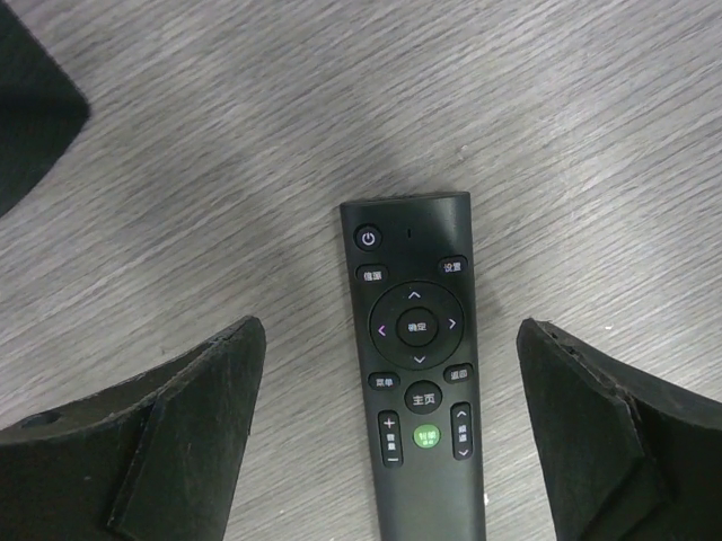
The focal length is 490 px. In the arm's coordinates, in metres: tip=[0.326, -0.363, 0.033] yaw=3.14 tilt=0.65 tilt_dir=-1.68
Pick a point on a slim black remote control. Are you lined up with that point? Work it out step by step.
Slim black remote control: pixel (415, 372)
Going straight down, the gripper lands at: (397, 328)
Gap right in the picture: about 0.006 m
Gap up in the picture: about -0.016 m
Picture right, in the arm's axes = (cos(yaw), sin(yaw)) = (cos(3.14), sin(3.14)) = (-1.000, 0.002)
Picture up, in the arm's axes = (-sin(yaw), cos(yaw)) = (-0.002, -1.000)
Move = gap right * picture right + gap up * picture up = 0.006 * (-1.000, 0.002) + (-0.016) * (-0.002, -1.000) = (-0.006, 0.016) m
New position = tip + move = (0.326, -0.363) + (-0.006, 0.016) = (0.320, -0.347) m
Distance to move = sqrt((-0.006)^2 + 0.016^2) = 0.017 m
Lined up (within 0.02 m)? 0.017 < 0.02, so yes
